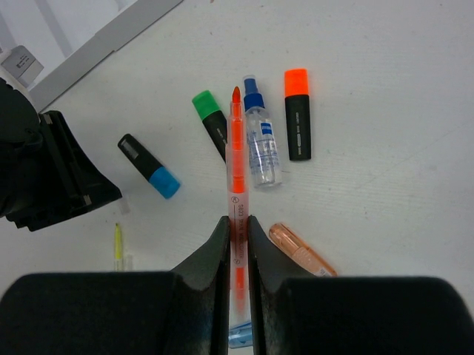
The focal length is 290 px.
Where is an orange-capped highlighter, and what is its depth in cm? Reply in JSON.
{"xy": [297, 88], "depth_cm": 32.7}
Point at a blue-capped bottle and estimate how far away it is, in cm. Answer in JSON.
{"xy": [265, 169], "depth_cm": 31.4}
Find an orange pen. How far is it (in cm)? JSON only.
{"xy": [235, 148], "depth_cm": 11.7}
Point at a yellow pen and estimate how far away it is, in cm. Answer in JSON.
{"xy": [119, 243], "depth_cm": 37.1}
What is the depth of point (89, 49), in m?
0.390
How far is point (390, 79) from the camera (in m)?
0.318
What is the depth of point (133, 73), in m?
0.403
